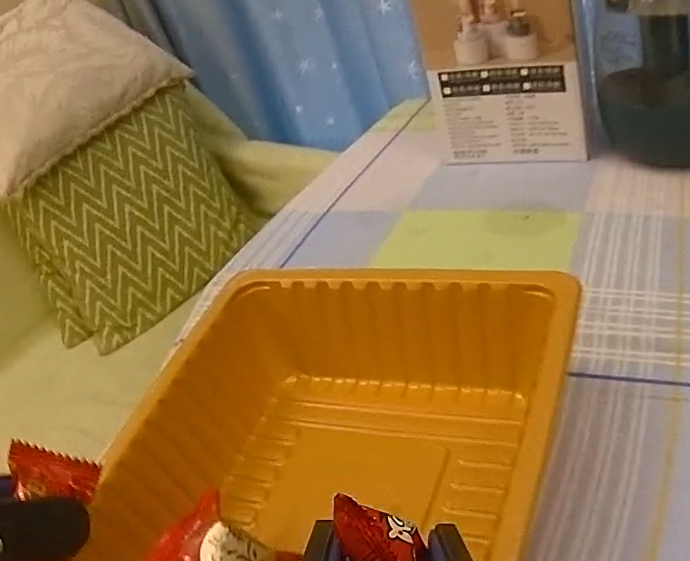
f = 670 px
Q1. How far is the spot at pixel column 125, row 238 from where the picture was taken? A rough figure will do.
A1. Close to 117 cm.

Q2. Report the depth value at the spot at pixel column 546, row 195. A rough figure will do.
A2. That's 54 cm.

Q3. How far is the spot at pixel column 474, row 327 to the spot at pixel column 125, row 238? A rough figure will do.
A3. 92 cm or so.

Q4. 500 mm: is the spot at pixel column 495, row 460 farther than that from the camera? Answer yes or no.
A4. no

